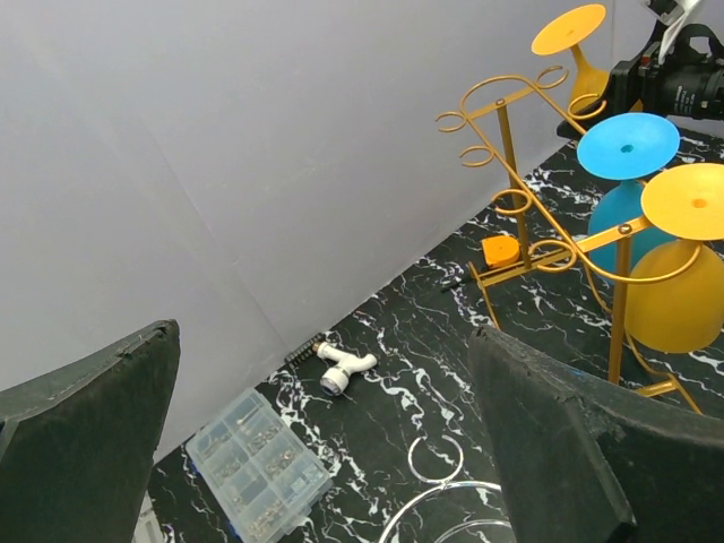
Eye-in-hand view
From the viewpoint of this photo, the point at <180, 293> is 25.5 inches away.
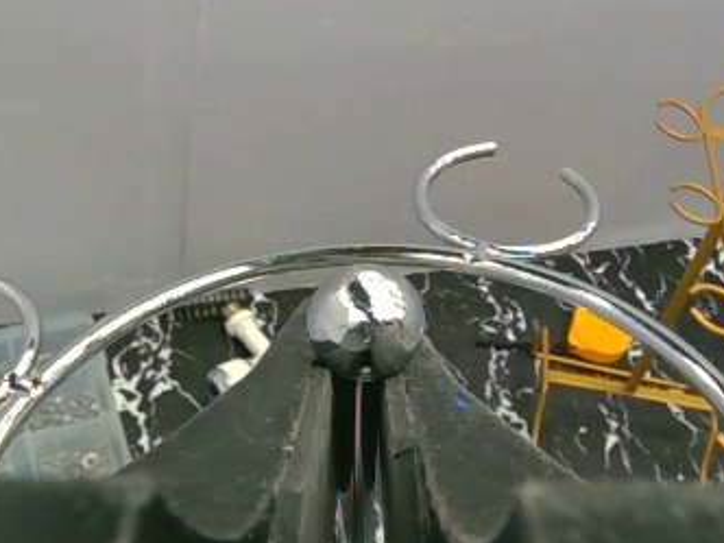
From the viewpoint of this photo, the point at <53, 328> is 30.9 inches away.
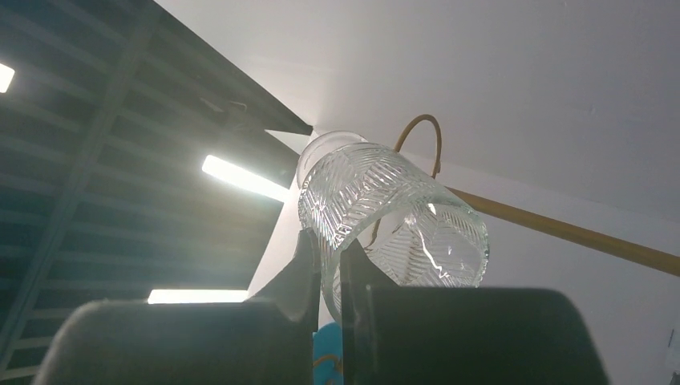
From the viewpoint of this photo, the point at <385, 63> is 20.3 inches away.
